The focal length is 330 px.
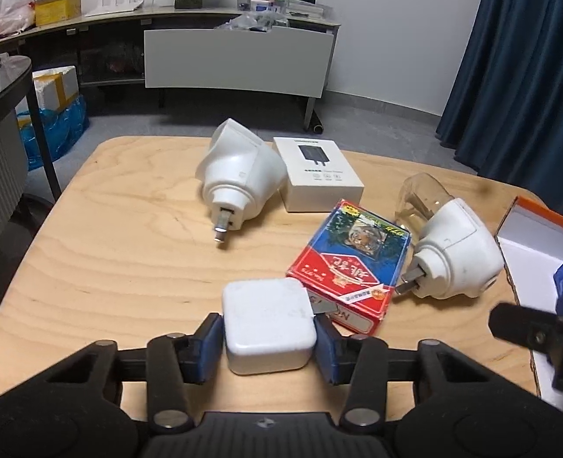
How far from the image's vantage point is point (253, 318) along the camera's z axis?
0.136 meters

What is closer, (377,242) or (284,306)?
(284,306)

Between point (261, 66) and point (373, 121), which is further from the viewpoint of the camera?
point (373, 121)

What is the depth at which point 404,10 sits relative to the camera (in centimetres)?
115.9

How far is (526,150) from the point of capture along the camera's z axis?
3.116 ft

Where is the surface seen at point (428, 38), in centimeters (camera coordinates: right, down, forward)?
(70.1, -91.3, 124.4)

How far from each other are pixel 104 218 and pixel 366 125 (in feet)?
4.519

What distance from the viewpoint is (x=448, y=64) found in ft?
4.357

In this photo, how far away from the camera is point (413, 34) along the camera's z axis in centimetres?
124.0

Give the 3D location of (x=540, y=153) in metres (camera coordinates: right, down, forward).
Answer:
(0.937, -0.289, 0.879)

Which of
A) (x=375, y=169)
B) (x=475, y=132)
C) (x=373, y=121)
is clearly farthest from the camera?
(x=373, y=121)

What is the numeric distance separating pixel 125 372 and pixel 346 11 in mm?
1533

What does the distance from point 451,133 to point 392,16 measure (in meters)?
0.613

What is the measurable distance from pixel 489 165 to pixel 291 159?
123.4cm

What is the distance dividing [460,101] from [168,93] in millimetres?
1327

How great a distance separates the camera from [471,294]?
184mm

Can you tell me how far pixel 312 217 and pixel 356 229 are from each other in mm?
41

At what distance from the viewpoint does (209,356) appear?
0.359ft

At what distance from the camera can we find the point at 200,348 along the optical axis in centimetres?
10.4

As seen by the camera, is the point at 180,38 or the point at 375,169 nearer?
the point at 375,169

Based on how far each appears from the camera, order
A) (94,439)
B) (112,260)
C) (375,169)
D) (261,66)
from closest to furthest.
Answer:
(94,439)
(112,260)
(375,169)
(261,66)

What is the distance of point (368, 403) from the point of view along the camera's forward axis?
0.212 feet

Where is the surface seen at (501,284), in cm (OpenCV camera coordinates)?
(18.0, 4.2, 21.9)
